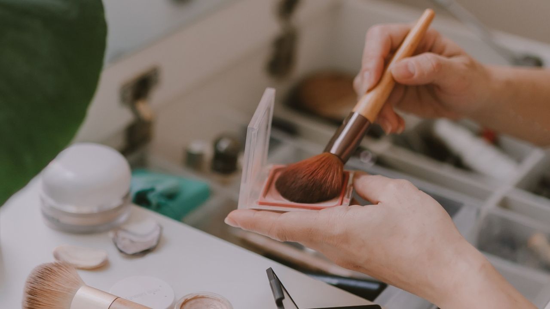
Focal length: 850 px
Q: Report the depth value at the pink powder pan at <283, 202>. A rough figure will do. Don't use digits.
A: fifty-seven centimetres
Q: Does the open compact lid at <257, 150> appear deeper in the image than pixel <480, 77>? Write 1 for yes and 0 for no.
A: 0
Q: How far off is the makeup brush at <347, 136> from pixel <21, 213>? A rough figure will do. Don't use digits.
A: twenty-four centimetres
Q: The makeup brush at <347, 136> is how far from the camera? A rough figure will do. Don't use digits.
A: sixty centimetres
